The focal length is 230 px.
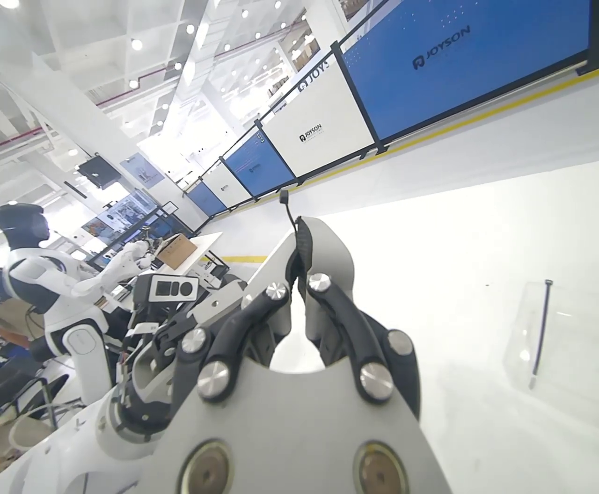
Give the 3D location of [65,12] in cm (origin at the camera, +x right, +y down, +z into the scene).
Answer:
(-362.3, -341.9, 307.1)

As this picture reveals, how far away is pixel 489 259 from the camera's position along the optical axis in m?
0.286

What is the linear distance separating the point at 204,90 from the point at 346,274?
6.268 metres

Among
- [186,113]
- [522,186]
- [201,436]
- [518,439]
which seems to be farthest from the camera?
[186,113]

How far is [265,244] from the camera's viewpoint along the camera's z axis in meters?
2.423

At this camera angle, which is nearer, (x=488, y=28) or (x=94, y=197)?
(x=488, y=28)

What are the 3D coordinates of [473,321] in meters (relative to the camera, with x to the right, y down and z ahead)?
(0.201, 0.099, 0.247)

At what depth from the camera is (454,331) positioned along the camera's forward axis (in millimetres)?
251

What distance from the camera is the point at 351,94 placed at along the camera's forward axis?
2129 millimetres

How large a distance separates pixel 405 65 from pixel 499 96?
0.790 meters

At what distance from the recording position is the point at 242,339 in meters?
0.070

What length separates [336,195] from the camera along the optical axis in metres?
2.235

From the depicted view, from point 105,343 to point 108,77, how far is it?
542.5 cm

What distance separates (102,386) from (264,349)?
199.6 cm

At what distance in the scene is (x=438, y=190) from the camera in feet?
4.647

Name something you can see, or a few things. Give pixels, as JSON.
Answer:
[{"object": "loose zip tie", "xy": [543, 327]}, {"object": "clear plastic pouch", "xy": [566, 299]}]

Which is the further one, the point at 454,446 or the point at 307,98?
the point at 307,98

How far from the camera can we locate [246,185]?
3.982 m
